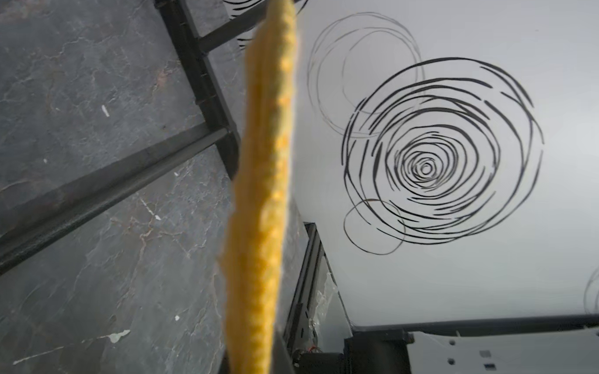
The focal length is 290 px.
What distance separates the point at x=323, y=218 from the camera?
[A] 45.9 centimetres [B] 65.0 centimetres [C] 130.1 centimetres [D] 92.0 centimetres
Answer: [B]
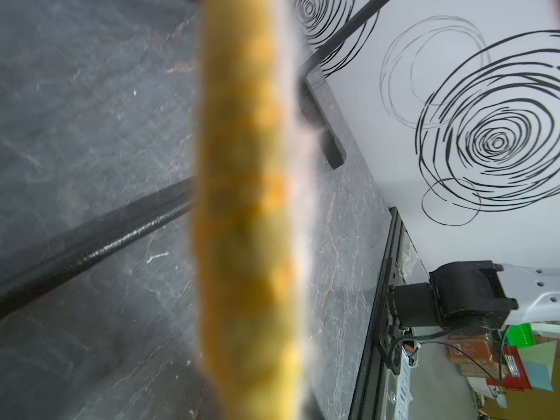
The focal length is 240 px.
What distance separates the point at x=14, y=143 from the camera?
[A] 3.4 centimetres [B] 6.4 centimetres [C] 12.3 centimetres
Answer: [C]
